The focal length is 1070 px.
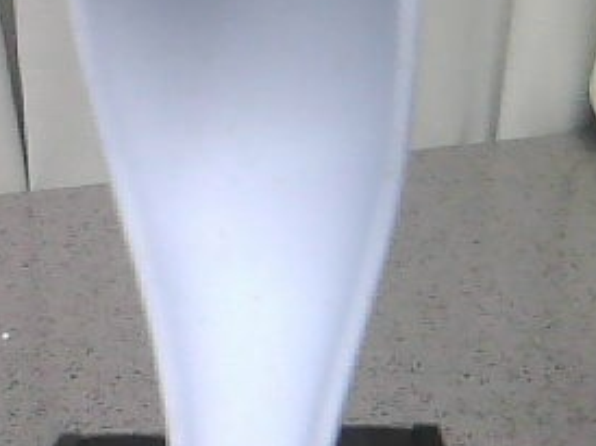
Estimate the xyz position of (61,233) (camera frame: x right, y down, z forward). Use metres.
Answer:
(-0.154, 0.007, 0.694)

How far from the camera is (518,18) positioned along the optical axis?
2.638 ft

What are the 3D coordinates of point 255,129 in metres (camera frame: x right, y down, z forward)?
(-0.005, -0.010, 0.114)

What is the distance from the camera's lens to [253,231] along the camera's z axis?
11.4 cm

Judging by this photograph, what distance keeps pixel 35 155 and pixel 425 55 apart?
28.8 cm

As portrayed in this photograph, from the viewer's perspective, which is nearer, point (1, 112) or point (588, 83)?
point (1, 112)

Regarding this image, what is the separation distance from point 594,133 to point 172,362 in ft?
2.580

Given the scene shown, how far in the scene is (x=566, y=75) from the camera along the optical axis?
82.8 centimetres

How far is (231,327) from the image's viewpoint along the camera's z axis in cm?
11.4

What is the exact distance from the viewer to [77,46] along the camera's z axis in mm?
703

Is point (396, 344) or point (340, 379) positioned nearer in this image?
point (340, 379)

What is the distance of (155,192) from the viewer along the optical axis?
11.8cm

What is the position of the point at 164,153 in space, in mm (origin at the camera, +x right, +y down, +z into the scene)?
(-15, -8, 117)

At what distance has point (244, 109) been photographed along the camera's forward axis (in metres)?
0.115

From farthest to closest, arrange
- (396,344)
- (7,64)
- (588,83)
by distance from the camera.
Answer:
(588,83)
(7,64)
(396,344)

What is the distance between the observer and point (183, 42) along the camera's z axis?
0.115m

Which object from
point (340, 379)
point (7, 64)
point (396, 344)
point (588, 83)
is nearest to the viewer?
point (340, 379)

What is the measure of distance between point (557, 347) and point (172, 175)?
0.506 metres

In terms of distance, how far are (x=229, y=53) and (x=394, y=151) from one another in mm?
21

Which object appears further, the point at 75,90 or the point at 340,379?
the point at 75,90

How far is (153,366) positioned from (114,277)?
0.319 feet

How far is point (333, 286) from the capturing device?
112 mm
